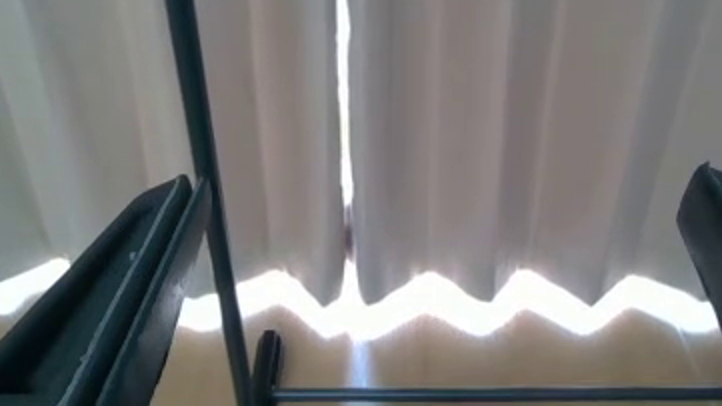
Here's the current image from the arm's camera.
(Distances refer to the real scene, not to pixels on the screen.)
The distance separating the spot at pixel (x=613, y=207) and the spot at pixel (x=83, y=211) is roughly 81cm.
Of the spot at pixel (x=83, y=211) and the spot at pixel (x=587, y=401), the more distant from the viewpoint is the spot at pixel (x=83, y=211).
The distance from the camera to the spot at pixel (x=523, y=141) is 88cm.
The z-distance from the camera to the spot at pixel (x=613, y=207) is 91cm.
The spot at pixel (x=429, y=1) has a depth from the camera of 79cm.
